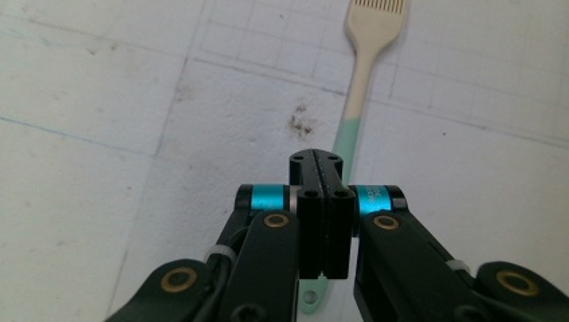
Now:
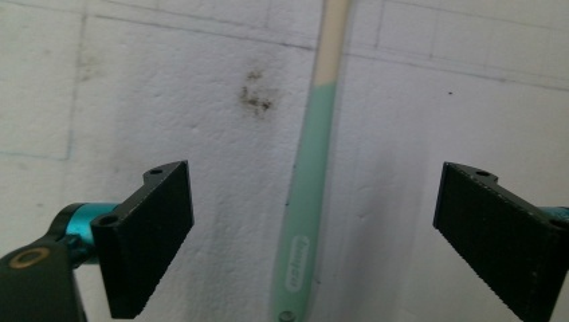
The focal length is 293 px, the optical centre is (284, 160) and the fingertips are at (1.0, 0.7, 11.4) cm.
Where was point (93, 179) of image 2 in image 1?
[172, 172]
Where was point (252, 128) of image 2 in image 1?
[296, 145]
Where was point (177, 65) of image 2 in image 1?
[246, 96]
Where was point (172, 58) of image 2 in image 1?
[243, 91]
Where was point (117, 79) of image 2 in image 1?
[201, 102]
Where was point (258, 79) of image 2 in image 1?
[303, 111]
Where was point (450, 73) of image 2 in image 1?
[444, 119]
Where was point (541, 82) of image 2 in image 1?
[512, 132]
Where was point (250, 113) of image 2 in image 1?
[295, 135]
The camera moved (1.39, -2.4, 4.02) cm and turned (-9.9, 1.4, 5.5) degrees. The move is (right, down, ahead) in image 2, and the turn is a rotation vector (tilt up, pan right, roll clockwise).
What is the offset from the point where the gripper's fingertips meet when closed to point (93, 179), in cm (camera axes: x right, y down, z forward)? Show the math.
In image 1: (172, 172)
Lens distortion: small
Corrected for the turn = (172, 172) rotated by (9.9, -1.4, -5.5) degrees = (162, 132)
Parallax in x = 162 - 93 = 69 px
Pixels from centre = 162 - 284 = -122 px
Depth = (focal length × move right - pixels from centre × move ahead) / parallax = (293 × 1.39 - (-122) × 4.02) / 69 = (407.27 - (-490.44)) / 69 = 897.71 / 69 = 13.0 cm
Right of the camera = (x - centre x) × depth / focal length = (93 - 284) × 13.0 / 293 = -8.5 cm
Down from the camera = (y - centre y) × depth / focal length = (179 - 160) × 13.0 / 293 = 0.8 cm
Offset = (right, down, depth) - fingertips = (-8.5, 0.8, 13.0) - (1.0, 0.7, 11.4) = (-9.5, 0.1, 1.6) cm
Between the fingers? no
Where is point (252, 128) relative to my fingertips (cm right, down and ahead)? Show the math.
In image 1: (296, 145)
Lens distortion: small
Corrected for the turn = (296, 145) rotated by (9.9, -1.4, -5.5) degrees = (285, 93)
Parallax in y = 93 - 128 = -35 px
Pixels from centre = 93 - 160 = -67 px
Depth = (focal length × move down - pixels from centre × move ahead) / parallax = (293 × (-2.4) - (-67) × 4.02) / (-35) = (-703.2 - (-269.34)) / (-35) = -433.86 / (-35) = 12.4 cm
Right of the camera = (x - centre x) × depth / focal length = (252 - 284) × 12.4 / 293 = -1.4 cm
Down from the camera = (y - centre y) × depth / focal length = (128 - 160) × 12.4 / 293 = -1.4 cm
Offset = (right, down, depth) - fingertips = (-1.4, -1.4, 12.4) - (1.0, 0.7, 11.4) = (-2.4, -2.1, 1.0) cm
Between the fingers? no
